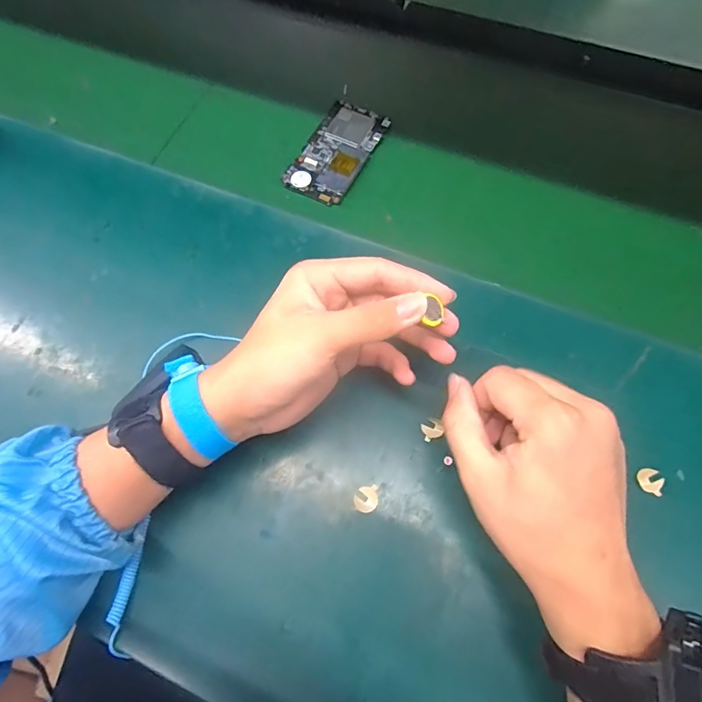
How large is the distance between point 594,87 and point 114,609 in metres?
0.851

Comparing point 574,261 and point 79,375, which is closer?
point 79,375

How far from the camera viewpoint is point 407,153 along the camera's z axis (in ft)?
1.471

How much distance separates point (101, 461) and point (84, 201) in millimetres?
274

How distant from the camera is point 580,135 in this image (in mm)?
697

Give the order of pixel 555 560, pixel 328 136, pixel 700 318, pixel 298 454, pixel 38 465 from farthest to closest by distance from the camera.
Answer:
1. pixel 328 136
2. pixel 700 318
3. pixel 298 454
4. pixel 38 465
5. pixel 555 560

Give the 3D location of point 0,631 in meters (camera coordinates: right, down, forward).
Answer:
(-0.206, 0.165, 0.262)

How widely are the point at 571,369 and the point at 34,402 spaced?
43.5 centimetres

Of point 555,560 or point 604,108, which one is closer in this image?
point 555,560

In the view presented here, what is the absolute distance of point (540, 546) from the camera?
232mm

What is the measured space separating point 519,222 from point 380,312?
0.822 feet

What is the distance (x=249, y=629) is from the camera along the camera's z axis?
300 millimetres

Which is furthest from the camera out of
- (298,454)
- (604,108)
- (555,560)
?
(604,108)

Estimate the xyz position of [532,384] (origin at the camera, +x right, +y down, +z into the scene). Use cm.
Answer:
(10.1, 1.9, 24.9)

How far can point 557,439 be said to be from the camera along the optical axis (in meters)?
0.223

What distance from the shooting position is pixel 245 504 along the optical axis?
1.070ft

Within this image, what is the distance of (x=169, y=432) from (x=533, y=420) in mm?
209

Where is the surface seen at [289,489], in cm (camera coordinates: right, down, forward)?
(-4.6, 10.3, 33.0)

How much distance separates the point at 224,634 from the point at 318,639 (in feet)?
0.208

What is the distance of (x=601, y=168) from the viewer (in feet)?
2.285

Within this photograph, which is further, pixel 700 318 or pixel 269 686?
pixel 700 318

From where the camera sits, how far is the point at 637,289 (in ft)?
1.301

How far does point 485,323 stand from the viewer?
1.282 ft
